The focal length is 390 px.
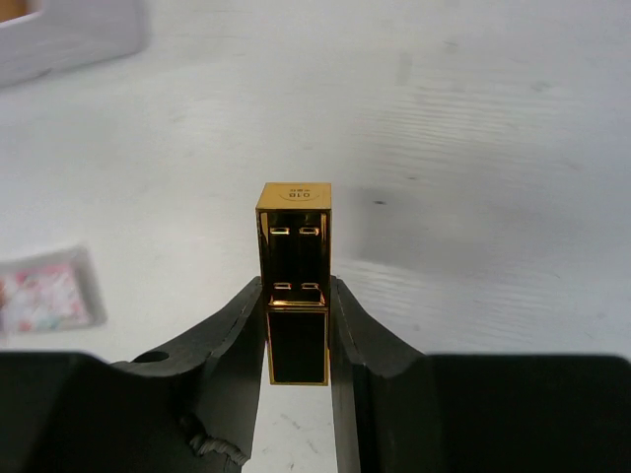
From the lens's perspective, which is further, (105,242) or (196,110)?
(105,242)

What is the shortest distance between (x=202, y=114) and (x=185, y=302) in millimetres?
132

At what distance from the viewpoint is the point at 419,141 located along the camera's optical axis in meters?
0.20

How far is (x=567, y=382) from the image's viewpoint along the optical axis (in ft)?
0.11

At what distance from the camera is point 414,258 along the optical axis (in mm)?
214

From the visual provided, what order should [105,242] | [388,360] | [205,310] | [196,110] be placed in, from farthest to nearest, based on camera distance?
[105,242]
[205,310]
[196,110]
[388,360]

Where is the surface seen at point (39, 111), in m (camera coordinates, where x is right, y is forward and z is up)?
(-0.216, 0.298, 0.102)

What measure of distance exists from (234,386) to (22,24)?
8.84 inches

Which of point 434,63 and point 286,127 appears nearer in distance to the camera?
point 434,63

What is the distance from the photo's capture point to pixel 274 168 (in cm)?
23.5

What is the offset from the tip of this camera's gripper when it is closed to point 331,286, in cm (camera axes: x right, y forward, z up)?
(1.2, -1.8, 0.2)

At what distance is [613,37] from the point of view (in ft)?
0.54

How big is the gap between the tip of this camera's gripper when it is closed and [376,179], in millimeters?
91

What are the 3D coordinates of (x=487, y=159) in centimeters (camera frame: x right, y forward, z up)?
(8.6, 19.2, 4.2)

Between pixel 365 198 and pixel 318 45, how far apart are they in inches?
3.46

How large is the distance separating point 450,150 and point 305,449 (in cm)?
21.8

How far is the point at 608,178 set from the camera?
0.17 m

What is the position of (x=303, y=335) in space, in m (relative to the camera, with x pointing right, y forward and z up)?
(-0.004, 0.133, -0.032)

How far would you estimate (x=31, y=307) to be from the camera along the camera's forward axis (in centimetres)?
32.8

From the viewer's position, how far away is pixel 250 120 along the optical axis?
235 millimetres

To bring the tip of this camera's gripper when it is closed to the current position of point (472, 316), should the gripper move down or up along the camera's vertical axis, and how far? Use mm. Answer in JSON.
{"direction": "down", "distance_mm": 24}

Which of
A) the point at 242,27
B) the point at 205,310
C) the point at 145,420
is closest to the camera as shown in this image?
the point at 145,420

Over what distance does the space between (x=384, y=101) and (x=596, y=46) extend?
0.10 metres

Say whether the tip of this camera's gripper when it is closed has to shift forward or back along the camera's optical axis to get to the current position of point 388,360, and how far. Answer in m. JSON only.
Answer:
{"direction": "back", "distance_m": 0.077}

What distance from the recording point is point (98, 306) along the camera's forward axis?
0.30 m

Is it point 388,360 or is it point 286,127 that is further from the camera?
point 286,127
